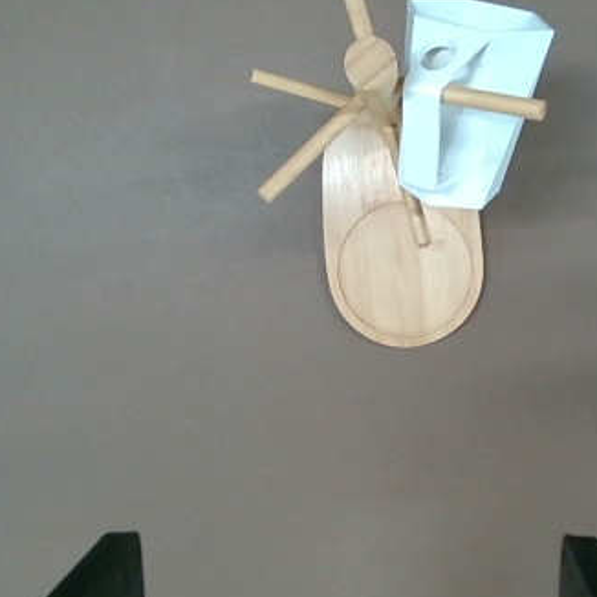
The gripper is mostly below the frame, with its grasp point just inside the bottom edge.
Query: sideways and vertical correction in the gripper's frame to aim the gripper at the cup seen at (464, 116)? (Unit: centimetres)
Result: right 4.6 centimetres / up 14.5 centimetres
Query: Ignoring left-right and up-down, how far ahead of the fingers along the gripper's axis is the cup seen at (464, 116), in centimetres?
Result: about 22.1 centimetres
